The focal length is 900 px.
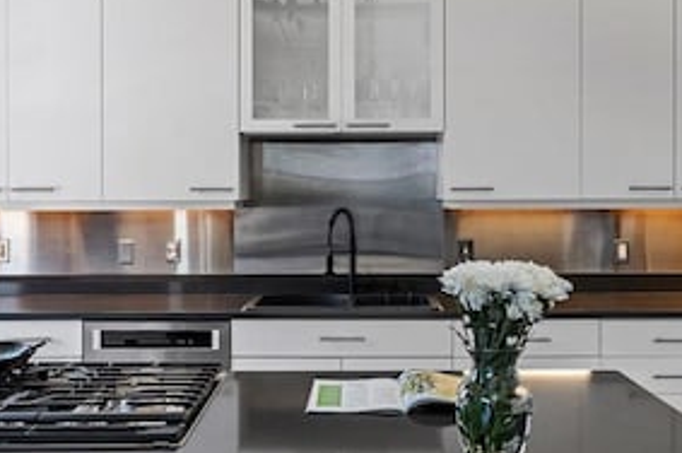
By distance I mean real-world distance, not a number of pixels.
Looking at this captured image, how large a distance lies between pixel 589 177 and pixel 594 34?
1.88ft

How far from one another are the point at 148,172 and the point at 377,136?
961 millimetres

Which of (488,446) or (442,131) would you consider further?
(442,131)

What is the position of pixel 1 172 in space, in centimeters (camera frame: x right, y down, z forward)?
(-138, -22, 358)

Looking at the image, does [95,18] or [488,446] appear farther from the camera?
[95,18]

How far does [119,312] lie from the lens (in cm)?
342

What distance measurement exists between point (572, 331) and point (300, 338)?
1022 millimetres

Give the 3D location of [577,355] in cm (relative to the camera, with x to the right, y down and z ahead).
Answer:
(88, 48, 345)

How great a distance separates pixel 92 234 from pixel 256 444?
2677 mm

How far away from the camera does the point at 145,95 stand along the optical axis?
3583 mm

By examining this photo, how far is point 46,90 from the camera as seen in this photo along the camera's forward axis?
357 cm

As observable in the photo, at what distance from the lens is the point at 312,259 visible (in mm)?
4012

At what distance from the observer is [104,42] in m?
3.57

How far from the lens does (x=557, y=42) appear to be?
3647 millimetres

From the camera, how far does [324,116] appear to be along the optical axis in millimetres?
3649

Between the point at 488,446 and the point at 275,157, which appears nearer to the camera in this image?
the point at 488,446

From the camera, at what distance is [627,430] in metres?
1.60

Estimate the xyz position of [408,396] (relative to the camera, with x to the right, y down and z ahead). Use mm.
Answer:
(127, 322, 1739)

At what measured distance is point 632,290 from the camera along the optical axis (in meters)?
4.05

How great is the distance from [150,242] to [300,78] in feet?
3.33

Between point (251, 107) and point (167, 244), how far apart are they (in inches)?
31.1
